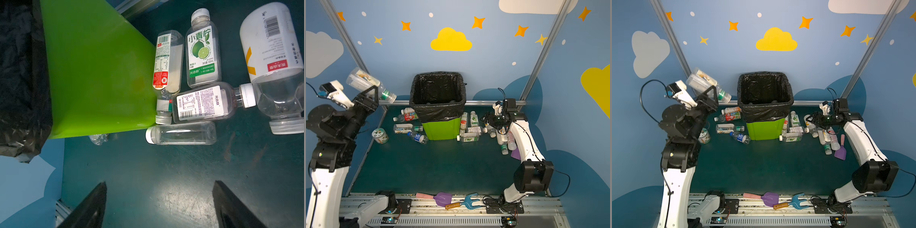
1. how far the barcode-label bottle at pixel <202, 104> from gripper fingers
I need it in centimeters. Roughly is fine. Answer in a sentence.
From the end effector fingertips to the barcode-label bottle at pixel <202, 104> it is 21 cm.
